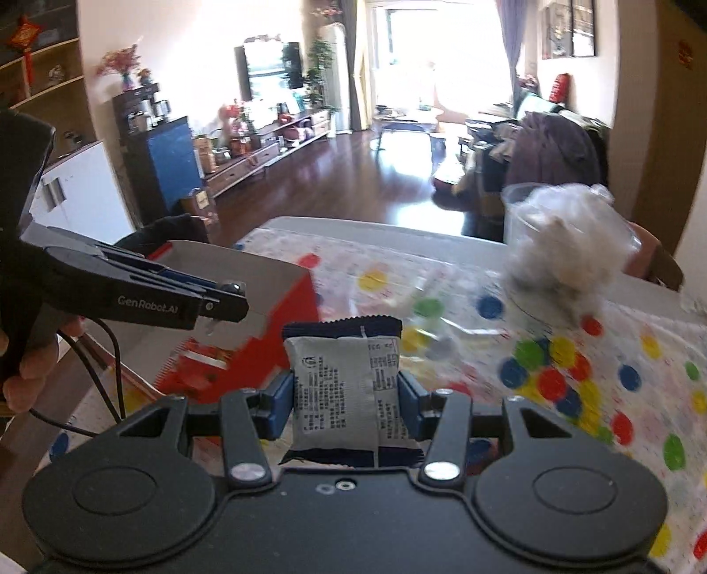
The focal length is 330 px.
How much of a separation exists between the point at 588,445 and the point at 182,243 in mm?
532

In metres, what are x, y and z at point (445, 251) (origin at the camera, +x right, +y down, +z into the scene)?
(0.179, -0.092, 0.575)

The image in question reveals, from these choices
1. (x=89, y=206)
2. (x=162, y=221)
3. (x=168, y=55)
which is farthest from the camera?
(x=168, y=55)

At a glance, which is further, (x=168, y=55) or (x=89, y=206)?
(x=168, y=55)

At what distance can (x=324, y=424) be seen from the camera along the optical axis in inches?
4.92

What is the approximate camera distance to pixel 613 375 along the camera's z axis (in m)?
0.334

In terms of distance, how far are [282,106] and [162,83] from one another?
5.602ft

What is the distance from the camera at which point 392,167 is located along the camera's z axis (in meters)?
3.129

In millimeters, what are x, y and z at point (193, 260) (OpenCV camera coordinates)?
(-241, -66, 479)

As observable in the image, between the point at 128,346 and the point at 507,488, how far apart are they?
0.537 meters

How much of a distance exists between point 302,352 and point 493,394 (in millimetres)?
293

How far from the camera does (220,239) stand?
87.40 inches

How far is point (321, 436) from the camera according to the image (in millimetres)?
123

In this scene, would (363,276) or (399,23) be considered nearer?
(363,276)

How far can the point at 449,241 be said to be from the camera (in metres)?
0.602

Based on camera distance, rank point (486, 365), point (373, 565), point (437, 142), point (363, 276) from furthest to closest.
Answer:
point (437, 142)
point (363, 276)
point (486, 365)
point (373, 565)

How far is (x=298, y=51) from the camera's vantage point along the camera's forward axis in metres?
3.230

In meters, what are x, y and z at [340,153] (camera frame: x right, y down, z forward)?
(-0.071, -1.738, 3.596)

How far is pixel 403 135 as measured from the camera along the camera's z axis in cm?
345.3

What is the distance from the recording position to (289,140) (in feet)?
10.863

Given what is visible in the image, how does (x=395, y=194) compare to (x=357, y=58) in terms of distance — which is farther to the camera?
(x=357, y=58)

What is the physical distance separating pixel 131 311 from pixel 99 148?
2.048 meters

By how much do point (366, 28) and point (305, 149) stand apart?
81.93 inches
